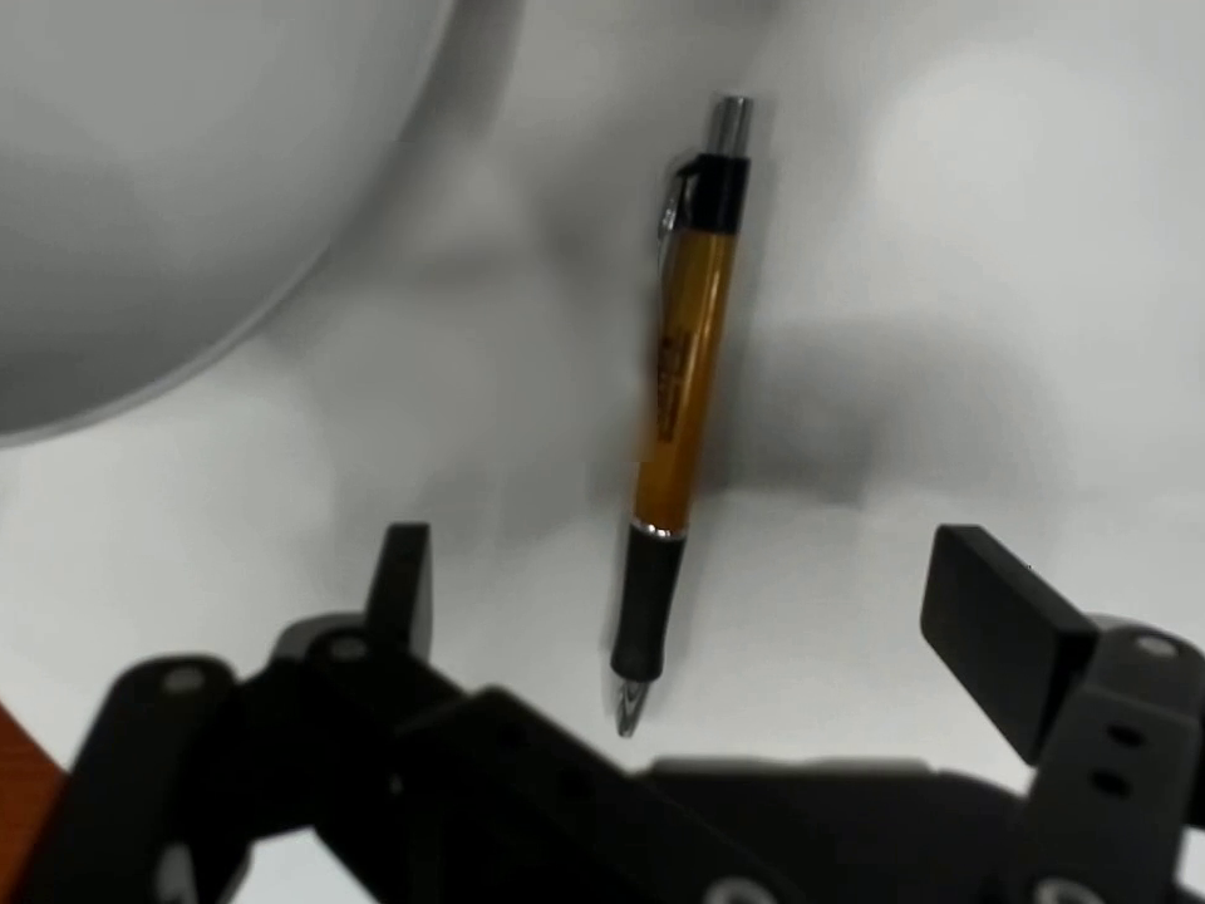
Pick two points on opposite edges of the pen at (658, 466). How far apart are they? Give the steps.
Actual span ≈ 14.0 cm
Edge pixels: (616, 717), (722, 98)
Span in pixels = √((722 − 616)² + (717 − 98)²) = 628 px
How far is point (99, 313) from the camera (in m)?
0.158
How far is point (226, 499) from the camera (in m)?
0.208
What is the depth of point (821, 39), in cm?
17.4
